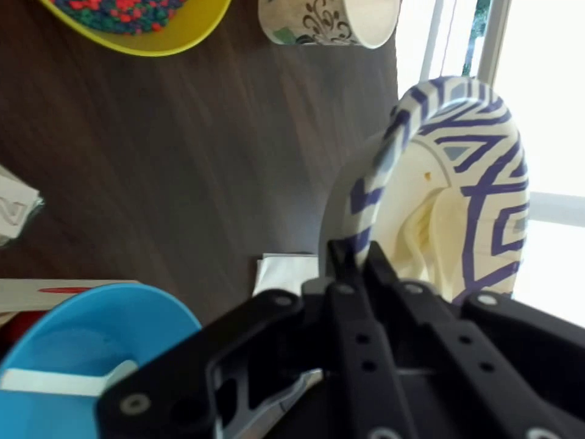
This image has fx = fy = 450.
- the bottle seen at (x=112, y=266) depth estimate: Not in frame
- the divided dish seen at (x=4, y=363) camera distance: Not visible
